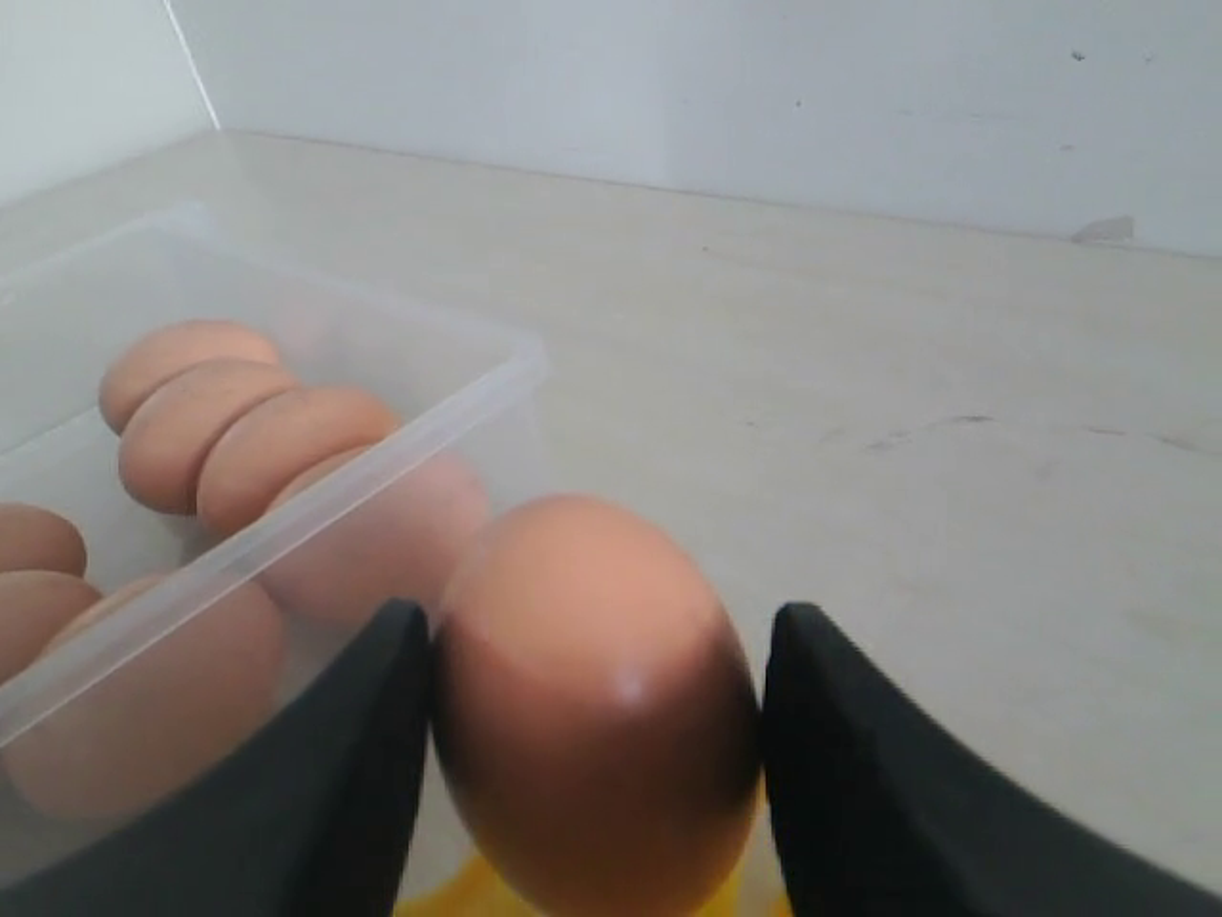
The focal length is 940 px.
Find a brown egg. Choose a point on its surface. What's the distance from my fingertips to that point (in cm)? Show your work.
Where the fingertips would meet: at (603, 668), depth ≈ 12.0 cm
Brown egg: at (596, 711), depth ≈ 9.9 cm
Forward = object depth - fingertip depth = 9.9 - 12.0 = -2.1 cm
Right of the fingertips ≈ -0.1 cm
Down from the fingertips ≈ -0.1 cm
Distance = sqrt(forward^2 + right^2 + down^2) = sqrt((-2.1)^2 + (-0.1)^2 + (-0.1)^2) = 2.1 cm
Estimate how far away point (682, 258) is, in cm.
41.8
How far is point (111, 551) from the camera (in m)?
0.299
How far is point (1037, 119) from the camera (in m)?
0.339
